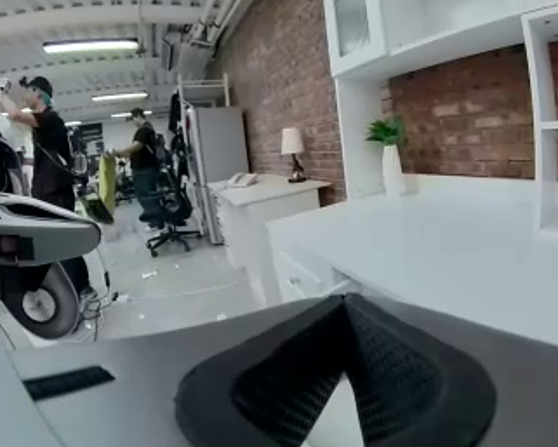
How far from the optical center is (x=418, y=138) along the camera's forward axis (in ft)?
3.17

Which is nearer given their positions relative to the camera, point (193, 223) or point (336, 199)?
point (336, 199)

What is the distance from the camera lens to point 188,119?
9.440 feet

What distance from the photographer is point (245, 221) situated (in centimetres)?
155.3

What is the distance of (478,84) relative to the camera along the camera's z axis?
25.41 inches

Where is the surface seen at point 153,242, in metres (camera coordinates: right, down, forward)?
(-1.547, 0.267, 3.302)

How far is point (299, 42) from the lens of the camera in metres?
1.58

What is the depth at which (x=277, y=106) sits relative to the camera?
2.13 meters

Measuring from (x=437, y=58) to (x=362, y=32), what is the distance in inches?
10.89

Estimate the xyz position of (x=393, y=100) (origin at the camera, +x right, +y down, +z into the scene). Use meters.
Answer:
(0.509, -0.556, 1.020)

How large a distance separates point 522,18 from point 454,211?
1.873ft

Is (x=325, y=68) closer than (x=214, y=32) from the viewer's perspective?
Yes

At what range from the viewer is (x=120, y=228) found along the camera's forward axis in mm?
4250

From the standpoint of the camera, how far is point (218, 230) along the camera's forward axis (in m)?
3.02

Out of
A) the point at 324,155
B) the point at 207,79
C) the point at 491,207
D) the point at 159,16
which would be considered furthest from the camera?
the point at 207,79

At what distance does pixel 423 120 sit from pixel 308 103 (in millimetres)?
966

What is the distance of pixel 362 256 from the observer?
1.901 feet

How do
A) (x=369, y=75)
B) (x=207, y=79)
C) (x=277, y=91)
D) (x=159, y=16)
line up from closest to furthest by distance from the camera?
(x=369, y=75) < (x=277, y=91) < (x=159, y=16) < (x=207, y=79)

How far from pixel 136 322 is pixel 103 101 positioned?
4779 mm

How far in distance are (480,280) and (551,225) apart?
29.2cm

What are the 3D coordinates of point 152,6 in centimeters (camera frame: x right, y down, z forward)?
(-173.9, -252.0, 253.1)

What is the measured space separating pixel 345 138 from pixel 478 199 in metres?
0.56

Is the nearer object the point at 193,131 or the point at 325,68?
the point at 325,68
